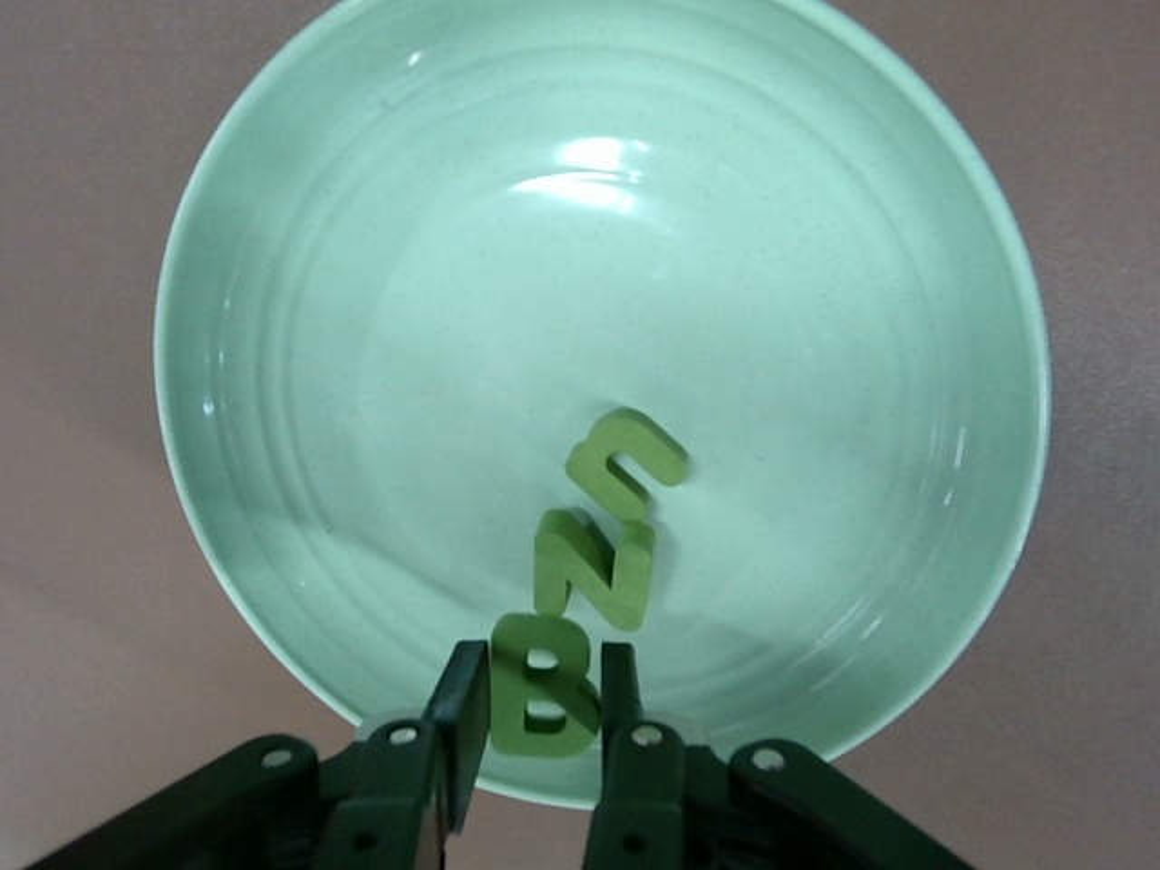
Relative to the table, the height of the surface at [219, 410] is 1.9 centimetres.
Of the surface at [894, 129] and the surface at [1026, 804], the surface at [1026, 804] is lower.
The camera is 17.2 centimetres above the table.
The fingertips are 4.0 centimetres off the table.
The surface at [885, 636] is 2.1 centimetres above the table.
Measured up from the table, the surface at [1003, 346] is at 2.5 centimetres.
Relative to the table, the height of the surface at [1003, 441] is 2.5 centimetres.
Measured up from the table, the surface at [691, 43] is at 1.6 centimetres.
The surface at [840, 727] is 2.7 centimetres above the table.
